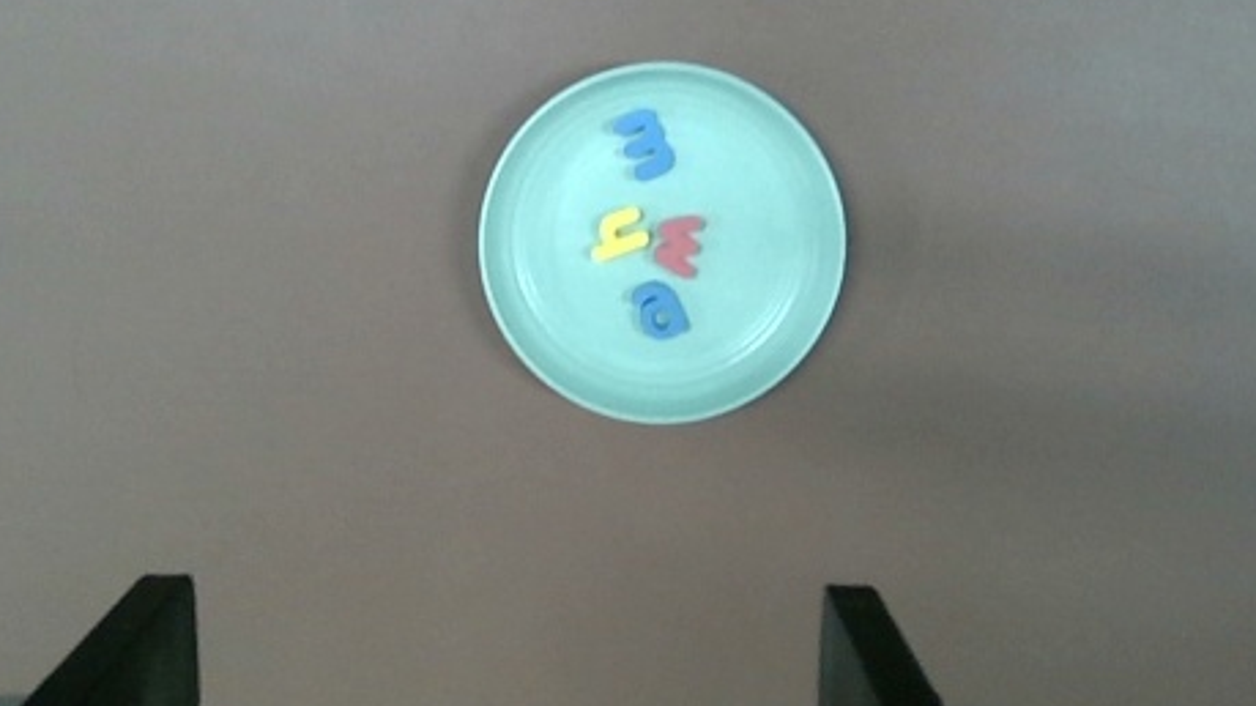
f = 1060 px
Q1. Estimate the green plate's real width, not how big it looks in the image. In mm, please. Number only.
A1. 199

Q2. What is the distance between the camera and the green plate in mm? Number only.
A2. 605

